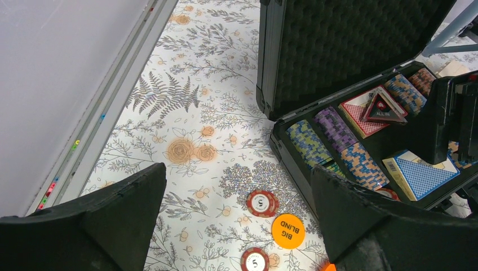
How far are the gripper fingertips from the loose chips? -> 23.2 cm.
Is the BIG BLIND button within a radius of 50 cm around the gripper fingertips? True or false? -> True.
